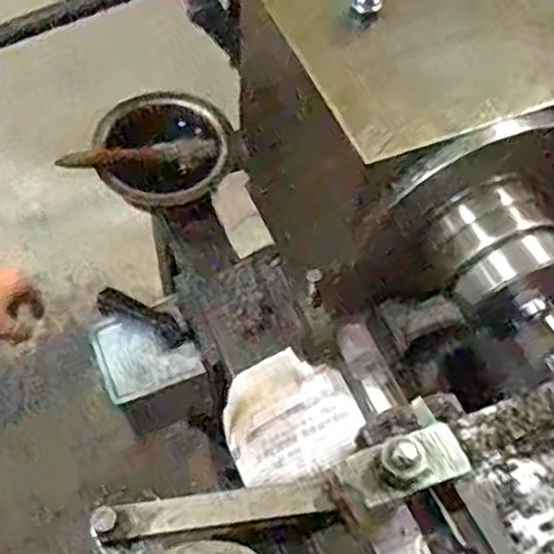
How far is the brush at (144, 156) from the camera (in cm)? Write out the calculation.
Edge pixels: (55, 166), (217, 149)
Actual size parallel to the image plane ≈ 15.4 cm
Size in pixels = √((217 − 55)² + (166 − 149)²) = 163 px
Focal length ≈ 750 px
Depth = focal length × actual size / size in pixels = 750 × 15.4 / 163 = 70.9 cm
